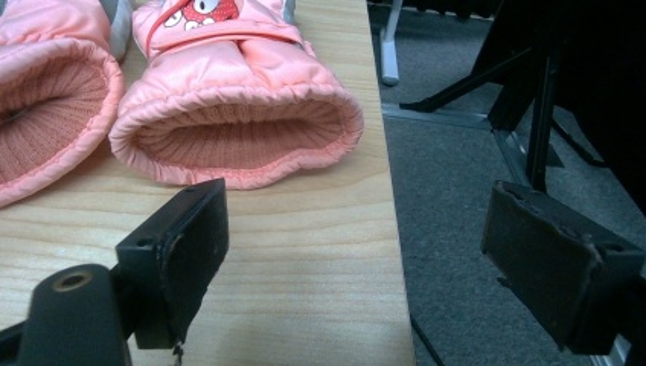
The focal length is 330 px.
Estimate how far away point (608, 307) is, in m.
0.062
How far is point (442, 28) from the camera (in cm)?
179.9
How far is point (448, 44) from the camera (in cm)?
166.7
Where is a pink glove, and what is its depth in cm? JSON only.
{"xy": [238, 112], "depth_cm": 12.5}
